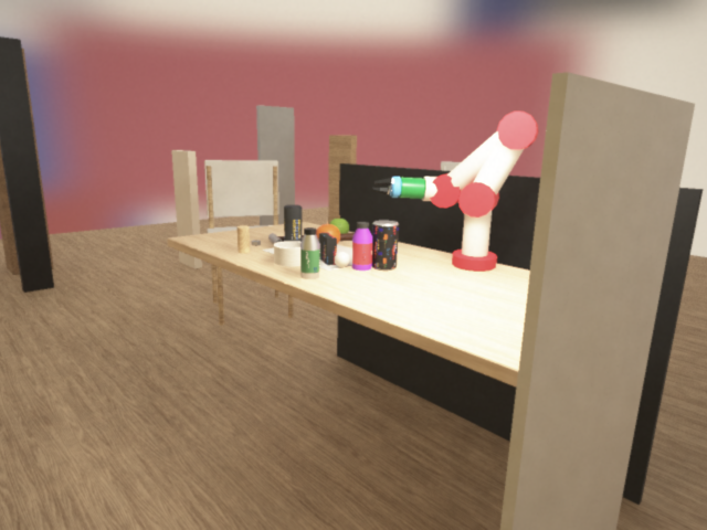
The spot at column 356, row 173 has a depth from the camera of 200 centimeters.
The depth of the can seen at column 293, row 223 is 141 centimeters.
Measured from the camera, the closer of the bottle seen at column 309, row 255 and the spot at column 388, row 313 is the spot at column 388, row 313.
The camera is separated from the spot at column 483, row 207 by 123 centimeters.
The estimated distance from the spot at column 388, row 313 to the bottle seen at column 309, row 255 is 29 centimeters.
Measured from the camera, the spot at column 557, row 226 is 66 centimeters away.
